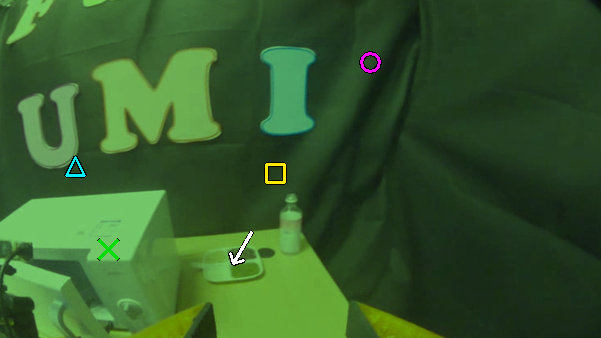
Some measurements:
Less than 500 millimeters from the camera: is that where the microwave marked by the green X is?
Yes.
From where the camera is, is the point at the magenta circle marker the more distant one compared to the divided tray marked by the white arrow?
Yes.
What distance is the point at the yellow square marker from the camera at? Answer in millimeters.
About 836 millimeters.
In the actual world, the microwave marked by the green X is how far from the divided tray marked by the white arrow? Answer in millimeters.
About 405 millimeters.
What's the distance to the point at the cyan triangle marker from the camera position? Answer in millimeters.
About 603 millimeters.
